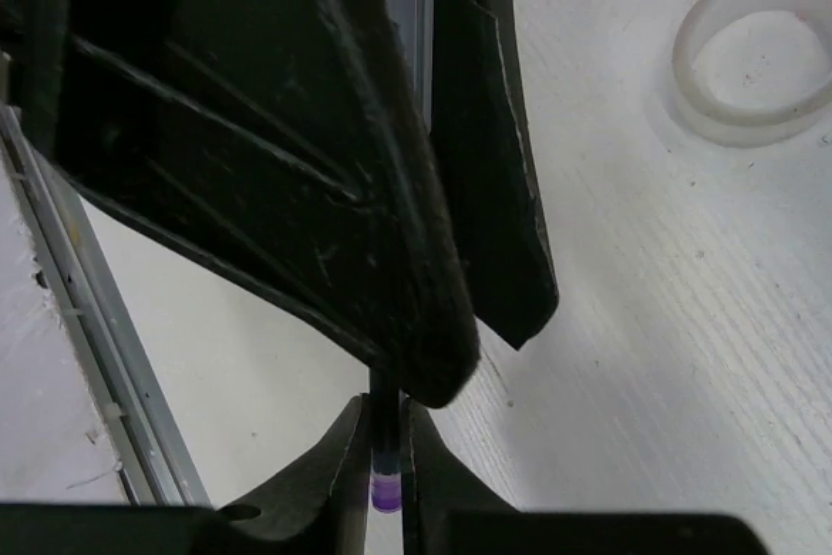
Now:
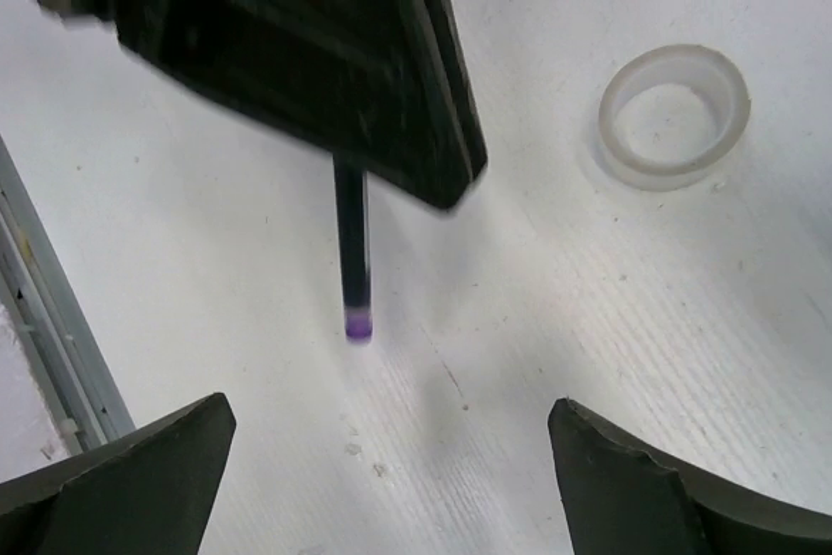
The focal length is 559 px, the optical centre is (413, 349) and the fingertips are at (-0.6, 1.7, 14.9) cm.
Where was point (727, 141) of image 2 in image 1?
out of view
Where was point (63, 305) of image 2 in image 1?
[107, 290]
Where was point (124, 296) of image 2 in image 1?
[162, 280]
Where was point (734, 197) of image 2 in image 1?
out of view
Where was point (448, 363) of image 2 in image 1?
[493, 356]
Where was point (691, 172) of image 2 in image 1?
[793, 121]
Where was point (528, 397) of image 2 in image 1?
[581, 391]
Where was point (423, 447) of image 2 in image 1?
[462, 446]
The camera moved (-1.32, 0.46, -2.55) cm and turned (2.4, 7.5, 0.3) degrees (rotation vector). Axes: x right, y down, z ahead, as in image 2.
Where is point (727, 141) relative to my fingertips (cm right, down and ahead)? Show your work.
In image 1: out of view, so can't triangulate
Depth by eye ~ 20.4 cm
Right of the camera ~ 11.7 cm
Down from the camera ~ -7.7 cm
From the fingertips = (right, down, depth) - fingertips = (11.7, -7.7, 20.4) - (-0.6, 1.7, 14.9) = (12.3, -9.4, 5.5) cm
Would the fingertips close on that exact spot? no
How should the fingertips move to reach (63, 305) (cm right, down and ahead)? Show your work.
In image 1: (107, 290)
Lens distortion: small
Without the rotation = (107, 290) rotated by (-2.4, -7.5, -0.3) degrees = (5, 311)
Disparity in x = 5 - 63 = -58 px
Pixels from centre = 5 - 413 = -408 px
Depth = (focal length * move right - pixels from centre * move ahead) / disparity = (559 * (-1.32) - (-408) * (-2.55)) / (-58) = (-737.88 - 1040.4) / (-58) = -1778.28 / (-58) = 30.7 cm
Right of the camera ~ -19.5 cm
Down from the camera ~ -2.5 cm
From the fingertips = (right, down, depth) - fingertips = (-19.5, -2.5, 30.7) - (-0.6, 1.7, 14.9) = (-18.9, -4.2, 15.8) cm
Would the fingertips close on that exact spot? no
